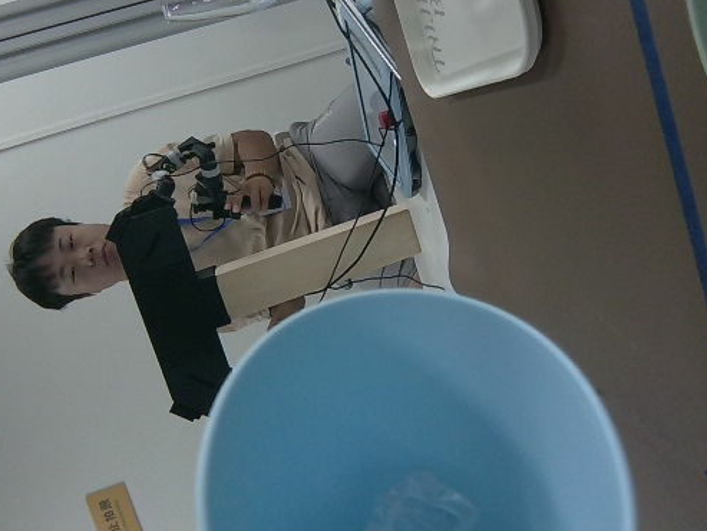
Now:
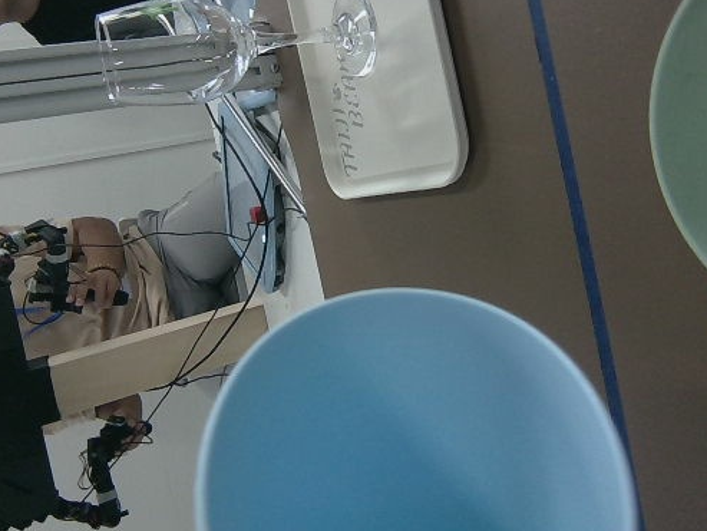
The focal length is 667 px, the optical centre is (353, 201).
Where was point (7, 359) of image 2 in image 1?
[178, 271]
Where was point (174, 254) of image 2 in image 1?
[324, 163]
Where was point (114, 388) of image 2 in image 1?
[274, 293]
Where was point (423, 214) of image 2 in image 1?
[510, 109]
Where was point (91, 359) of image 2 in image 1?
[251, 267]
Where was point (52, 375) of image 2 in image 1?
[218, 283]
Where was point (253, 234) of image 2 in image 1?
[384, 140]
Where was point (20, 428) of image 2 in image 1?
[197, 331]
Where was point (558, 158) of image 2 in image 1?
[635, 28]
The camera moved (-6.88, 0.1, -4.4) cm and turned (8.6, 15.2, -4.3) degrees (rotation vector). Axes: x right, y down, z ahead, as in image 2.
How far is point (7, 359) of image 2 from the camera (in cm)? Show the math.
Same point in image 1: (178, 271)
Lens distortion: small
Corrected for the turn = (178, 271) rotated by (-8.6, -15.2, 4.3) degrees = (-49, 367)
Disparity in x = -49 − 7 = -56 px
Pixels from centre = -49 − 353 = -402 px
Depth = (focal length × move right − pixels from centre × move ahead) / disparity = (667 × (-6.88) − (-402) × (-4.4)) / (-56) = (-4588.96 − 1768.8) / (-56) = -6357.76 / (-56) = 113.5 cm
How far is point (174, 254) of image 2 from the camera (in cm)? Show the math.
Same point in image 1: (324, 163)
Lens distortion: small
Corrected for the turn = (324, 163) rotated by (-8.6, -15.2, 4.3) degrees = (139, 255)
Disparity in x = 139 − 174 = -35 px
Pixels from centre = 139 − 353 = -214 px
Depth = (focal length × move right − pixels from centre × move ahead) / disparity = (667 × (-6.88) − (-214) × (-4.4)) / (-35) = (-4588.96 − 941.6) / (-35) = -5530.56 / (-35) = 158.0 cm
